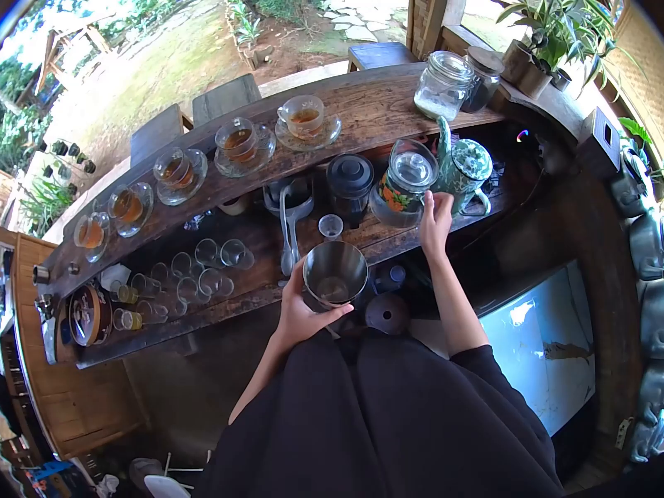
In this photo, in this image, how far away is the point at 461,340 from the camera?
0.378 meters

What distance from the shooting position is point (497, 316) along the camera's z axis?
0.569 m

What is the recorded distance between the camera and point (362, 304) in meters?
1.203

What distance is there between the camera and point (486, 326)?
1.842ft

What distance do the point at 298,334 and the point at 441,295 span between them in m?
0.256

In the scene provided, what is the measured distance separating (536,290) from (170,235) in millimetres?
1081

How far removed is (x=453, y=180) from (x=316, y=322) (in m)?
0.385

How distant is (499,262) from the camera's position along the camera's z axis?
1.043 meters

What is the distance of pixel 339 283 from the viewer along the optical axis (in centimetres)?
46.1

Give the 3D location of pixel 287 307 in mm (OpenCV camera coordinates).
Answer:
(-64, 84, 359)

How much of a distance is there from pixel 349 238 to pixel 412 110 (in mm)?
349

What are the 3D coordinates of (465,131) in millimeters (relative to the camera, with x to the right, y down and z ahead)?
(383, -339, 606)

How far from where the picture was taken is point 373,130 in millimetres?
506

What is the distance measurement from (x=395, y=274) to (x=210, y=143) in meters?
0.861

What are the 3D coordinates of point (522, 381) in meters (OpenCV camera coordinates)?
(0.548, 0.374, 0.504)

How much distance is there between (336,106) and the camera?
52.7 cm

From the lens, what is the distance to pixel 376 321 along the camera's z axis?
4.010ft

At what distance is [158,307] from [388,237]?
636mm
